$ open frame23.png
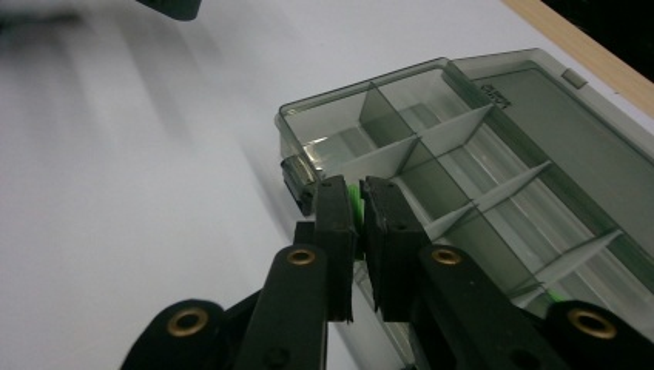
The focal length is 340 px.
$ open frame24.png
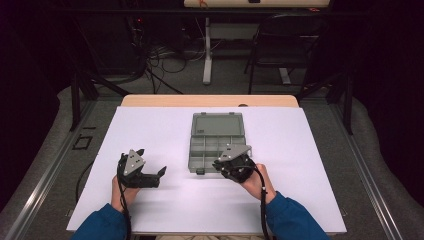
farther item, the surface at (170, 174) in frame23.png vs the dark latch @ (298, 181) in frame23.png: the surface at (170, 174) in frame23.png
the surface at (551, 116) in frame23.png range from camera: 26.8 centimetres
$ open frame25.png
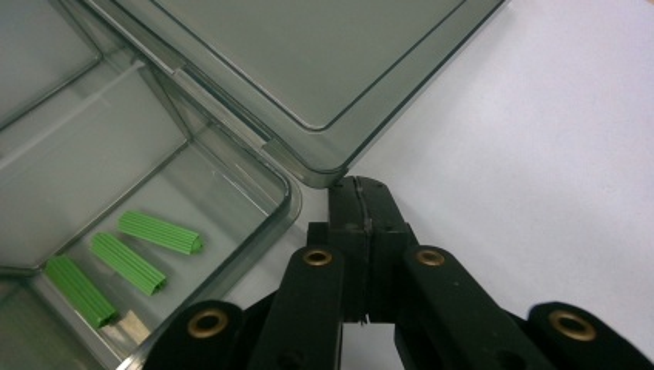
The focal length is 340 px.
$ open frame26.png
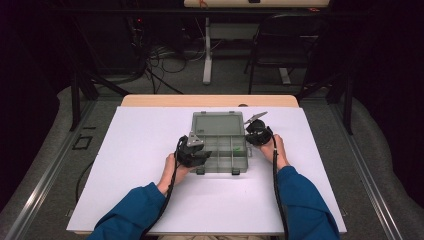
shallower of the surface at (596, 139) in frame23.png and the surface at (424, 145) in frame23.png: the surface at (424, 145) in frame23.png
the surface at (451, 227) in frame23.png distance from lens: 19.1 centimetres
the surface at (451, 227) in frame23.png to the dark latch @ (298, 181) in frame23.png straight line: 9.1 centimetres
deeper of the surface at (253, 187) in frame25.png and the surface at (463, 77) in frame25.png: the surface at (463, 77) in frame25.png
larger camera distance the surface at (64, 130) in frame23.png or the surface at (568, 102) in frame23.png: the surface at (568, 102) in frame23.png
